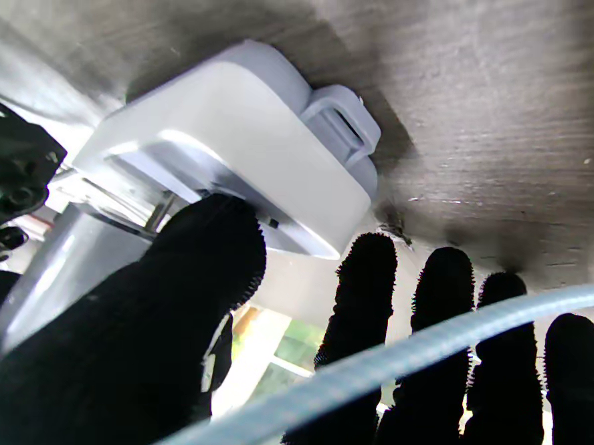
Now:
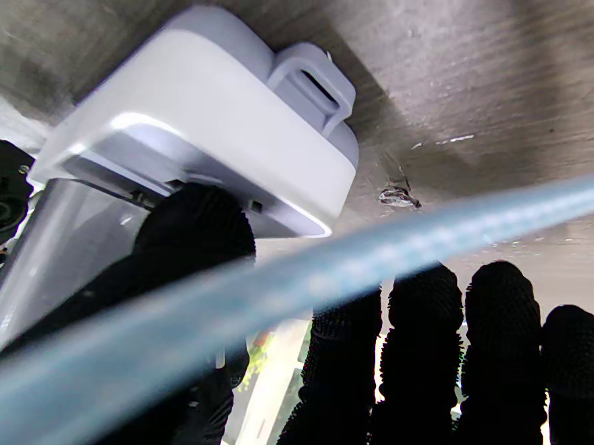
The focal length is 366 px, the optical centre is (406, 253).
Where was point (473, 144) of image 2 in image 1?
[460, 208]
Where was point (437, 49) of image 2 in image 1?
[437, 138]
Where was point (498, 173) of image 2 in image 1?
[479, 232]
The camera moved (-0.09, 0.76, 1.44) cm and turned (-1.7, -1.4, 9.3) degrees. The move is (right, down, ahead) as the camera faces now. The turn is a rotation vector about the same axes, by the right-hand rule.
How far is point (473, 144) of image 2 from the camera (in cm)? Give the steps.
In image 1: (460, 208)
Lens distortion: small
Corrected for the turn = (460, 208) rotated by (1.7, 1.4, -9.3) degrees = (460, 188)
Shift in y = 188 - 144 = 44 px
Pixels from centre = 188 - 253 = -65 px
Depth = (focal length * move down - pixels from centre * move ahead) / shift = (366 * 0.76 - (-65) * 1.44) / 44 = (278.16 - (-93.6)) / 44 = 371.76 / 44 = 8.4 cm
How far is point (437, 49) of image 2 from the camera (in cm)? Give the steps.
In image 1: (437, 138)
Lens distortion: small
Corrected for the turn = (437, 138) rotated by (1.7, 1.4, -9.3) degrees = (426, 121)
Shift in y = 121 - 49 = 72 px
Pixels from centre = 121 - 253 = -132 px
Depth = (focal length * move down - pixels from centre * move ahead) / shift = (366 * 0.76 - (-132) * 1.44) / 72 = (278.16 - (-190.08)) / 72 = 468.24 / 72 = 6.5 cm
